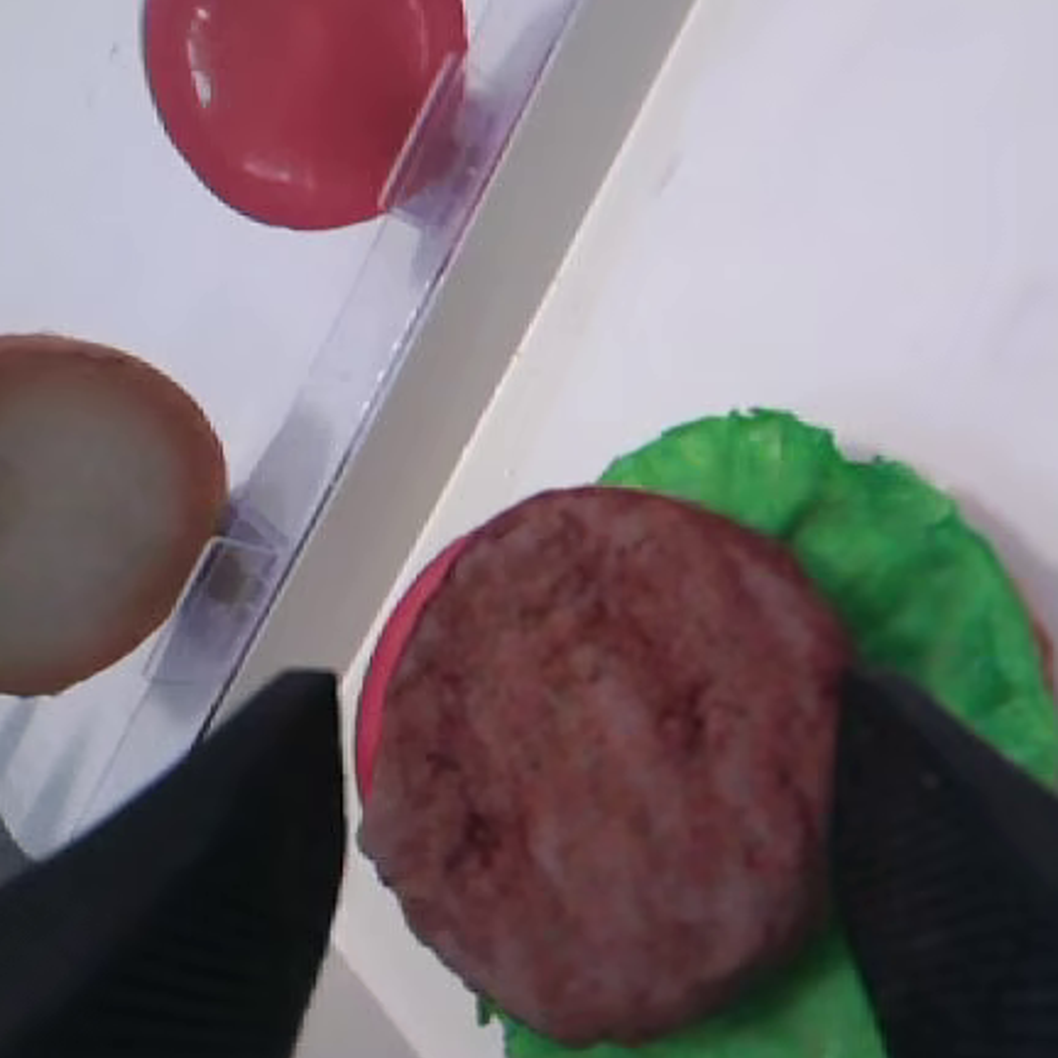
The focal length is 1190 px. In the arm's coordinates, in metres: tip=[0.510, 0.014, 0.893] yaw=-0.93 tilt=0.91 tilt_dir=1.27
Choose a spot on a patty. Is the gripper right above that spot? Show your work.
Patty: pixel (596, 826)
Spot straight below the gripper: (737, 770)
Offset right in the picture ≈ -0.019 m
Offset up in the picture ≈ -0.006 m
Picture right, in the arm's axes = (cos(yaw), sin(yaw)) = (cos(-0.93), sin(-0.93)) = (0.598, -0.802)
Picture up, in the arm's axes = (-sin(yaw), cos(yaw)) = (0.802, 0.598)
Move = offset right · picture right + offset up · picture up = -0.019 · (0.598, -0.802) + (-0.006) · (0.802, 0.598) = (-0.016, 0.012) m
Goal = tip + move = (0.510, 0.014) + (-0.016, 0.012) = (0.494, 0.026) m
Distance to move = √((-0.016)² + 0.012²) = 0.02000 m
Lined up (within 0.02 m)? 0.02000 ≥ 0.02, so no
